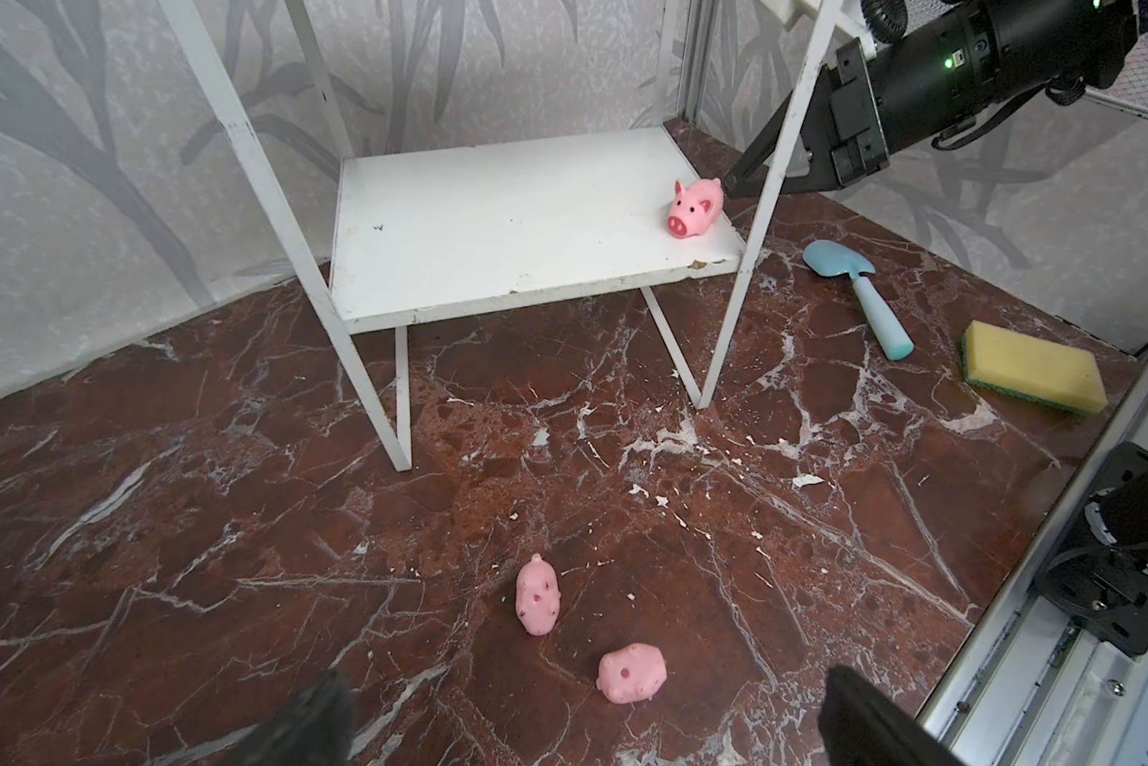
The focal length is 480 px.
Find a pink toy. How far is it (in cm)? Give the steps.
Position in the image: (630, 669)
Edge pixels: (598, 679), (665, 667)
Size in pixels = sqrt((665 - 598)^2 + (679 - 667)^2) = 68 px
Physical size ≈ 4.5 cm
Distance from the camera = focal length * physical size / size in pixels = 480 * 4.5 / 68 = 31.8 cm
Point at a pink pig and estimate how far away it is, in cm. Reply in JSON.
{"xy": [540, 594], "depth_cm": 33.9}
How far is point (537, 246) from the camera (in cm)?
34.8
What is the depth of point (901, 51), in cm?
27.9
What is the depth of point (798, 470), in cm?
43.7
